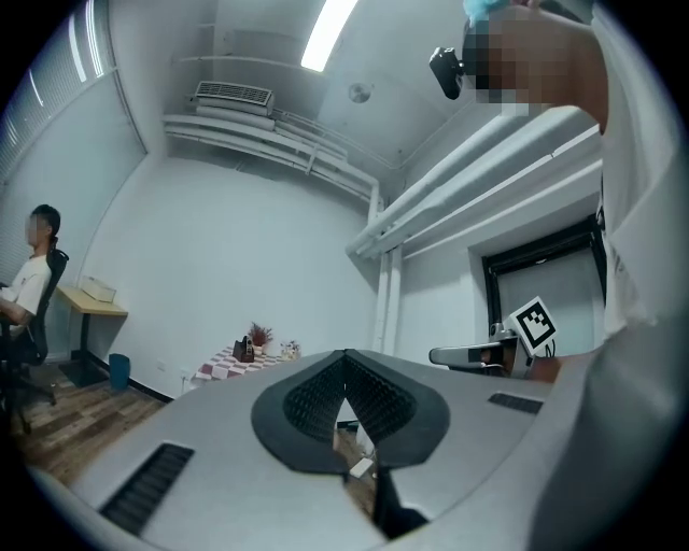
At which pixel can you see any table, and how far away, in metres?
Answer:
228,369, 0.7 m
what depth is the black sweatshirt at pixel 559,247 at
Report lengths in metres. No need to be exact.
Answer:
no black sweatshirt in view
